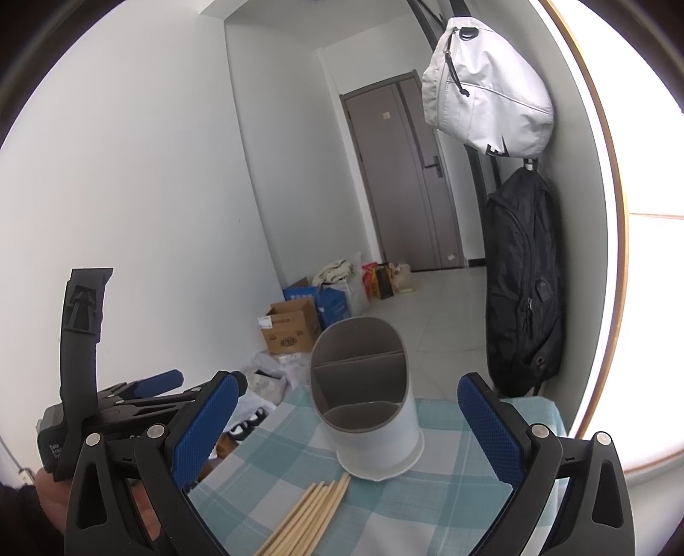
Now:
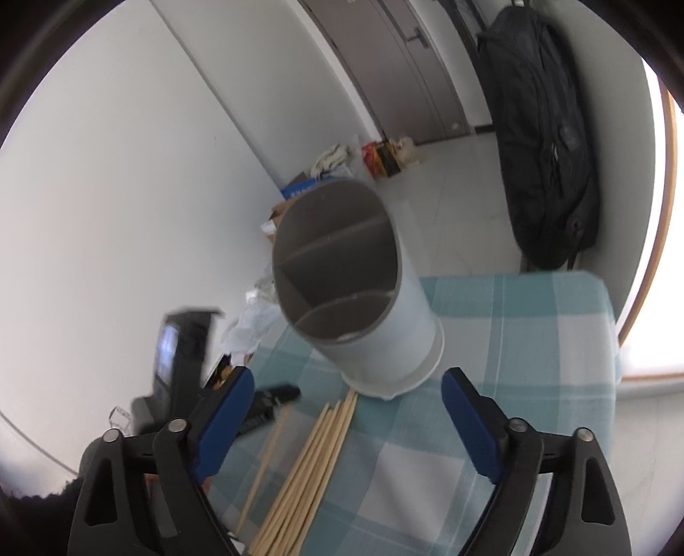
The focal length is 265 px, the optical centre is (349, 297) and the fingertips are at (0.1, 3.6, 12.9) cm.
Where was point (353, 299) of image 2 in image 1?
[370, 404]
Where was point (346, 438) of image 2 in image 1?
[338, 508]
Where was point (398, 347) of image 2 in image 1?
[392, 443]
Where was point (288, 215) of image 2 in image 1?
[326, 335]
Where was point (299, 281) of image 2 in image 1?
[325, 384]
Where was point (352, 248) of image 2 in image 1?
[373, 369]
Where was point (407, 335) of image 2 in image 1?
[400, 436]
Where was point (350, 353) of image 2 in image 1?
[357, 441]
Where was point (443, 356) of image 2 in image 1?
[421, 455]
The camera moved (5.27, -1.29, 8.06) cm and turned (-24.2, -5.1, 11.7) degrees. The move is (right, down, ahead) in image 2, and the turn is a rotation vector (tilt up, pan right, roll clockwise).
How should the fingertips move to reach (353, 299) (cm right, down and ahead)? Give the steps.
In image 1: (370, 404)
Lens distortion: too large to triangulate
Depth ≈ 19.4 cm
Right of the camera = (x − centre x) × depth / focal length = (353 − 349) × 19.4 / 265 = 0.3 cm
Down from the camera = (y − centre y) × depth / focal length = (299 − 297) × 19.4 / 265 = 0.1 cm
From the fingertips = (right, down, depth) − fingertips = (0.3, 0.1, 19.4) − (0.1, 3.6, 12.9) = (0.2, -3.5, 6.5) cm
Is that point where the fingertips would close? no
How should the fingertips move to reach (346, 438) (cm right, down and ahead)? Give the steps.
In image 1: (338, 508)
Lens distortion: too large to triangulate
Depth ≈ 23.0 cm
Right of the camera ≈ -0.3 cm
Down from the camera ≈ 13.6 cm
From the fingertips = (right, down, depth) − fingertips = (-0.3, 13.6, 23.0) − (0.1, 3.6, 12.9) = (-0.4, 10.0, 10.1) cm
Is that point where the fingertips would close? no
